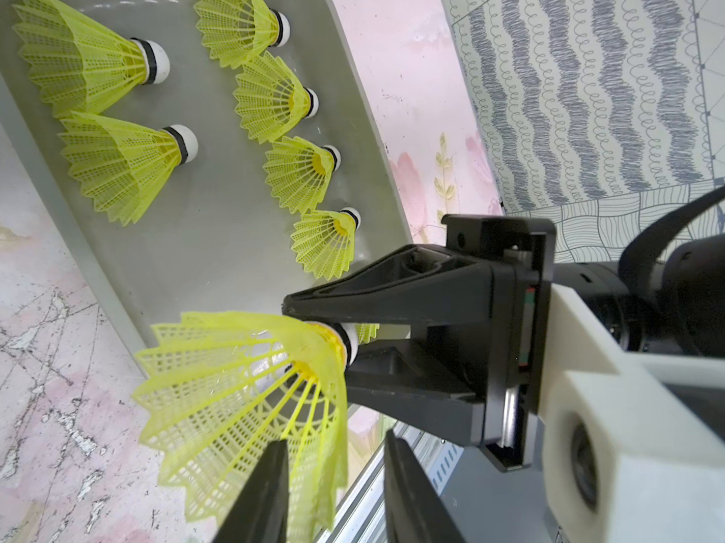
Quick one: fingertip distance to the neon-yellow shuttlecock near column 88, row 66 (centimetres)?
22.8 cm.
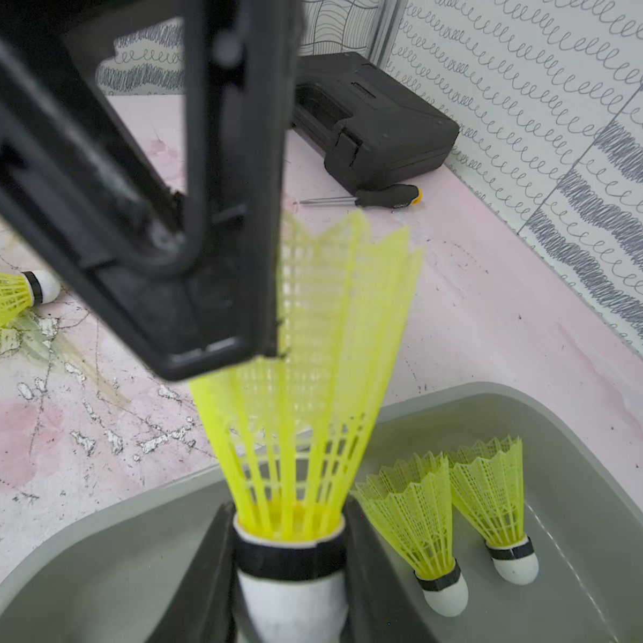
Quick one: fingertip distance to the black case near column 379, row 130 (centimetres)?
44.7 cm.
